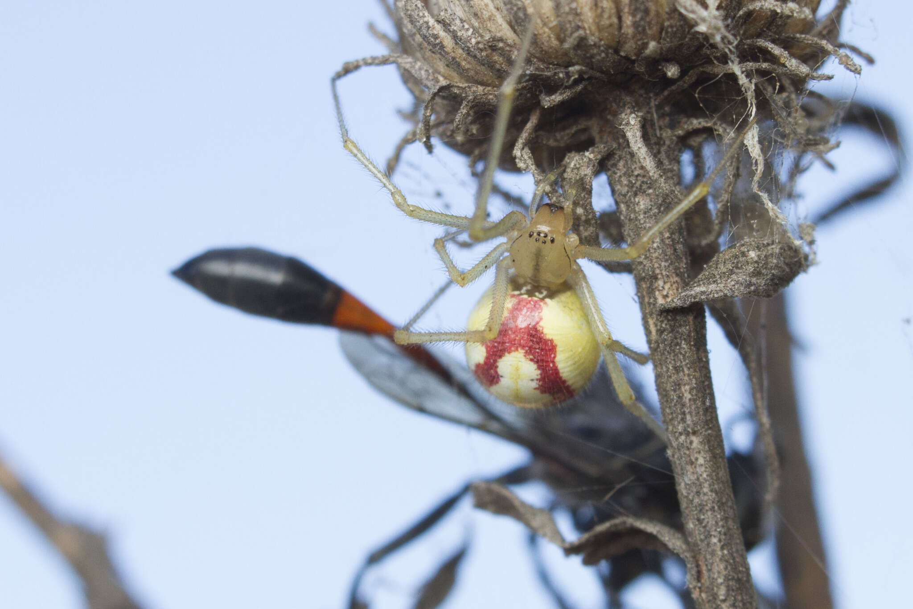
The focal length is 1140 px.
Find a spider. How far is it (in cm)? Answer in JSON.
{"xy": [532, 283], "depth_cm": 4.8}
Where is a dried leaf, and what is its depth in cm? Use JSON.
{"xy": [744, 273], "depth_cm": 3.6}
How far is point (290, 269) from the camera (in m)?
0.044
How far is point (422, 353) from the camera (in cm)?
5.0
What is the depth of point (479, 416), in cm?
4.9
